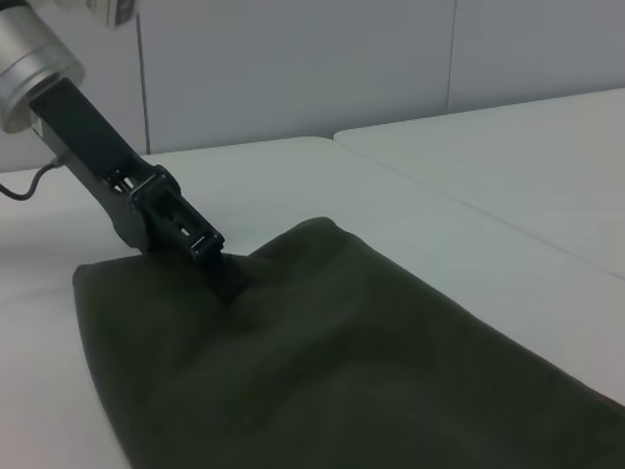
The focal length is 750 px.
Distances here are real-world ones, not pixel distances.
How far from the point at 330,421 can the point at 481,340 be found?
11.5 centimetres

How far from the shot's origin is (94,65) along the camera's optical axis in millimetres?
737

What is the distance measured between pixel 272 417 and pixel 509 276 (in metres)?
0.229

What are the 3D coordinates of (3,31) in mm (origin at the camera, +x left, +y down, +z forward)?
(175, -115, 422)

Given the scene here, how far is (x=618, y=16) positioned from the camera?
1.032 m

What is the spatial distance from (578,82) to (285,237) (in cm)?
66.6

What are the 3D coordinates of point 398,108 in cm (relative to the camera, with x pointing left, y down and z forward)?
(-10.7, -15.6, 92.8)

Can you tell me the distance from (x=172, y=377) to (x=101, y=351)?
49 millimetres

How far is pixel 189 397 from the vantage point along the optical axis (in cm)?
37.3

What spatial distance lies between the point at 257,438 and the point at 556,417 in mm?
142

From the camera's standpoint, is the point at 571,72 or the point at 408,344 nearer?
the point at 408,344

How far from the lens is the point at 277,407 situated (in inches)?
14.41

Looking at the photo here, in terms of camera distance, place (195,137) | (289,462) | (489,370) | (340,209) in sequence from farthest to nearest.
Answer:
(195,137) > (340,209) > (489,370) > (289,462)

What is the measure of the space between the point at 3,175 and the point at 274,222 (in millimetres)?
290

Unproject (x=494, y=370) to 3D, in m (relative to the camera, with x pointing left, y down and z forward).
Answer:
(-0.095, 0.071, 0.400)

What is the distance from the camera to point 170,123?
79.5 cm

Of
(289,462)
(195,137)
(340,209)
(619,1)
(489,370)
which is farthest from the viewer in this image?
(619,1)

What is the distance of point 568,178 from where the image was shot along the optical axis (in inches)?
28.18

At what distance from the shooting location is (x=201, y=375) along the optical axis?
1.276ft

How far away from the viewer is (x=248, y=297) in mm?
468

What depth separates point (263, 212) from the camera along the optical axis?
634 mm

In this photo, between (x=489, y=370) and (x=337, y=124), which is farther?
(x=337, y=124)

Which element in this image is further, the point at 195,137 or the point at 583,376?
the point at 195,137
